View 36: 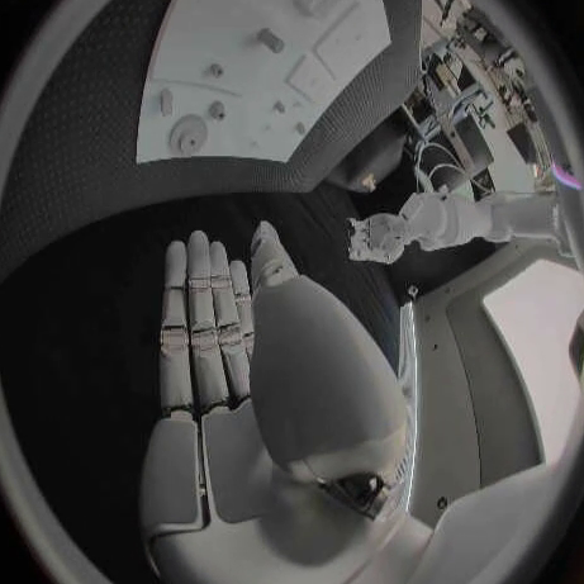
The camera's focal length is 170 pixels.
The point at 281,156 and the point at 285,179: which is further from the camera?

point at 285,179

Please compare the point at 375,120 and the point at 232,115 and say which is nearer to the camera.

point at 232,115

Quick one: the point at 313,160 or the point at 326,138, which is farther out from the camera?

point at 313,160

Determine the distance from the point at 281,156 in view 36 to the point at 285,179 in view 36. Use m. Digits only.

0.139

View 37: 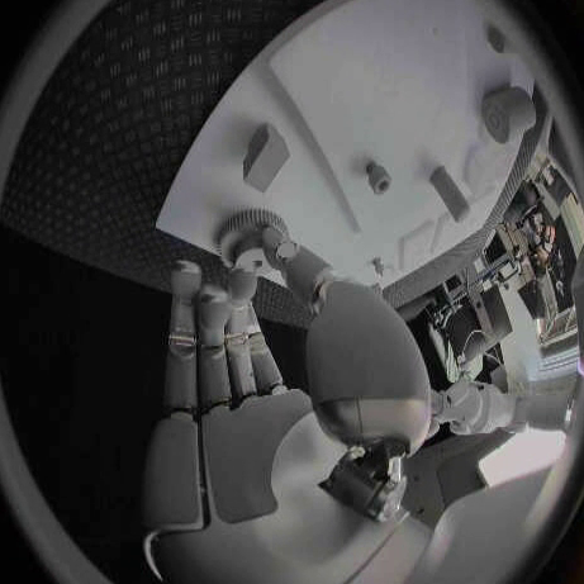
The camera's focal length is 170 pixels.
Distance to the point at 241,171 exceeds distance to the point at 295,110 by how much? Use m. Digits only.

0.021

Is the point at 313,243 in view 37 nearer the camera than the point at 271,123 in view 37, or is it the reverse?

point at 271,123 in view 37

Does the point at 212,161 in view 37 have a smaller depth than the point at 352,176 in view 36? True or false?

True

